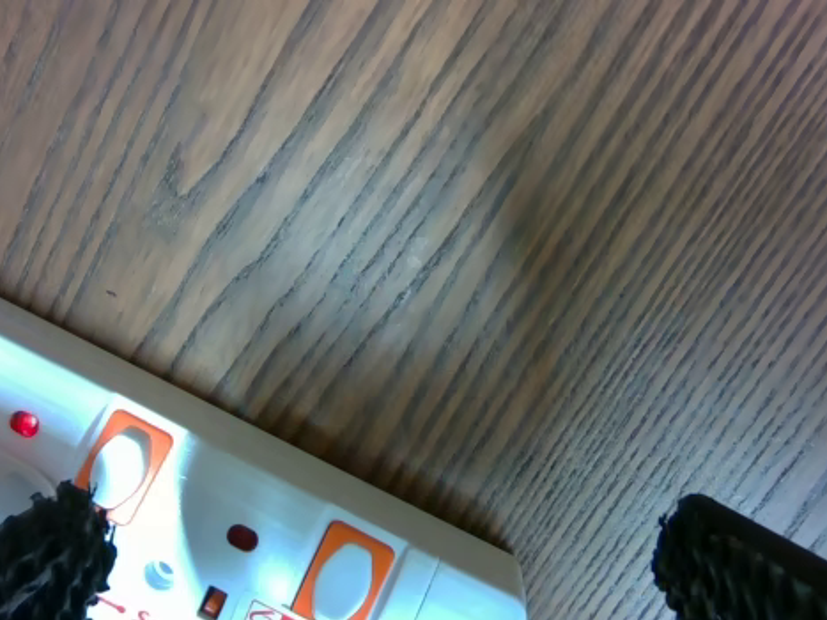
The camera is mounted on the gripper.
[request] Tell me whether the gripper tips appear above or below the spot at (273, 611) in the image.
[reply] The gripper tips appear above the spot at (273, 611) in the image.
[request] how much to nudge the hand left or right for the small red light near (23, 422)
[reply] 8.1 centimetres to the left to line up with the small red light near (23, 422).
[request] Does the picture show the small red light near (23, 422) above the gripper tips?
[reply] Yes.
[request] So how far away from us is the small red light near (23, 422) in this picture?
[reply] I'd say 12.4 centimetres.
